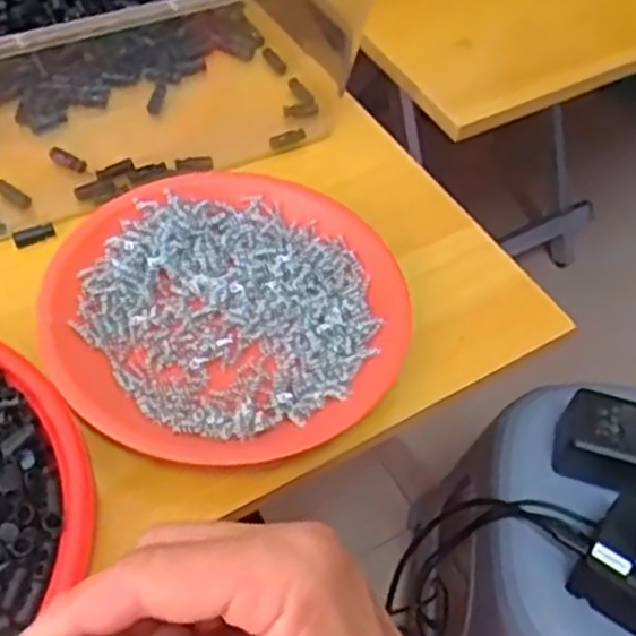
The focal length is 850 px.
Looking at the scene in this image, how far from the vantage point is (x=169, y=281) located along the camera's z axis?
1.594 ft

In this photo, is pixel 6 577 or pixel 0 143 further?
pixel 0 143

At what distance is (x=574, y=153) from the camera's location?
1.373m

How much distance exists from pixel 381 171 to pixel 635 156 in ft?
2.851

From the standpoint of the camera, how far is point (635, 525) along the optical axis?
58.6 centimetres

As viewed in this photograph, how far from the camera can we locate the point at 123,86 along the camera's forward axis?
59.5cm

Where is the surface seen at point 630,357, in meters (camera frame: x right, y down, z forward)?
(0.525, 0.065, 1.447)

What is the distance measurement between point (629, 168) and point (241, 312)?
103.2cm

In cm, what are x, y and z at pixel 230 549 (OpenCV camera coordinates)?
(-2.3, 6.2, 22.8)

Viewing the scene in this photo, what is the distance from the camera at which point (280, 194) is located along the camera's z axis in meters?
0.520

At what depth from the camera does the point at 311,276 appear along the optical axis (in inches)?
19.26

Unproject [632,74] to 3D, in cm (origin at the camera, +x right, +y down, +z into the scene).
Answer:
(45.7, -35.6, 125.0)

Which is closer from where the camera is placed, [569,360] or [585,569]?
[585,569]

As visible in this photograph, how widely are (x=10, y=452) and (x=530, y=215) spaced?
39.72 inches

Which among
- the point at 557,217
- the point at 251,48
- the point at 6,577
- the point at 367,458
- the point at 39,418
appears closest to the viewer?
the point at 6,577

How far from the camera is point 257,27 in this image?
2.137 feet

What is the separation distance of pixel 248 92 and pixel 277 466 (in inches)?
11.66

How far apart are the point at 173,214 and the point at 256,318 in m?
0.084

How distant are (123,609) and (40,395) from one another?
21.0 cm

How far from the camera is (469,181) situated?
1.389 meters

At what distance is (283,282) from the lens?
0.489 m

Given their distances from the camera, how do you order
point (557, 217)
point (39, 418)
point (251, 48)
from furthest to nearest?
1. point (557, 217)
2. point (251, 48)
3. point (39, 418)

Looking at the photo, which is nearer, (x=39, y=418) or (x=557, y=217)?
(x=39, y=418)
